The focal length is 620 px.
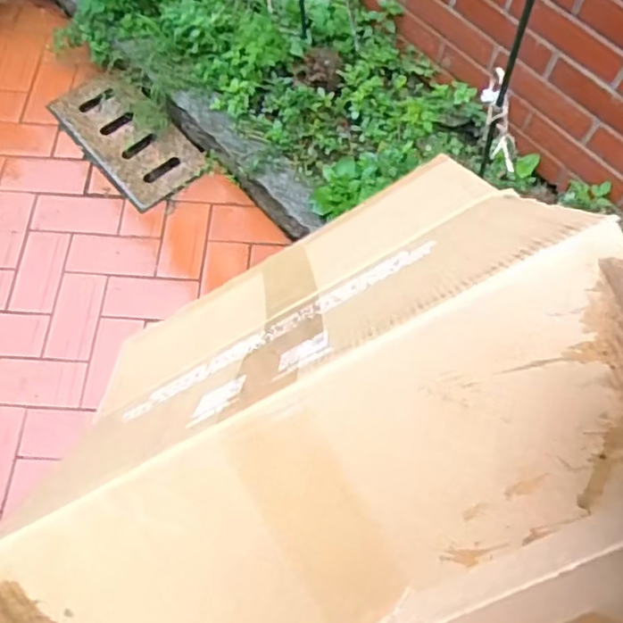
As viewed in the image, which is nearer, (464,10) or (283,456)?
(283,456)

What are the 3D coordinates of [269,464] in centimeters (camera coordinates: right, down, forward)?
(-2.1, 7.9, 31.9)

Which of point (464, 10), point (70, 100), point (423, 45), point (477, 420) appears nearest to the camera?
point (477, 420)

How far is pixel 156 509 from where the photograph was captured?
12.73 inches

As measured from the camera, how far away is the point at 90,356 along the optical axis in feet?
4.139

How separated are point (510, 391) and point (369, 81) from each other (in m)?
1.211

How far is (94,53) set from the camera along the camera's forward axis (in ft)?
4.876

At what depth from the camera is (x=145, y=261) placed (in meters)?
1.349

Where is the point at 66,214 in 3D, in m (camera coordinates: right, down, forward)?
(-0.554, -0.219, 1.401)

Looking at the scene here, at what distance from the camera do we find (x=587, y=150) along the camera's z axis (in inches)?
46.16

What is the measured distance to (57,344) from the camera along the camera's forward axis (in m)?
1.275

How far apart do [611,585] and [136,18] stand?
4.905 feet

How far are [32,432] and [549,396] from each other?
114.0cm

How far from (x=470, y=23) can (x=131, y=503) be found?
1178 millimetres

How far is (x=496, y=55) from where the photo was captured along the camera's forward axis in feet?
3.955

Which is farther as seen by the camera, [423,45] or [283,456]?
[423,45]

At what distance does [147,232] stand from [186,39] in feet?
1.442

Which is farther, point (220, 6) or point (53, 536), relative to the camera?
point (220, 6)

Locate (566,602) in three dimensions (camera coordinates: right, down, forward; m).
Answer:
(0.127, 0.145, 0.308)

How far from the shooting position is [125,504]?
0.323m

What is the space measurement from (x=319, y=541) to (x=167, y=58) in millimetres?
1343

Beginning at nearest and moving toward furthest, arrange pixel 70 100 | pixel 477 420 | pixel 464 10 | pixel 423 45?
pixel 477 420
pixel 464 10
pixel 423 45
pixel 70 100

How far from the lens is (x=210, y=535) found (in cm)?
32.5
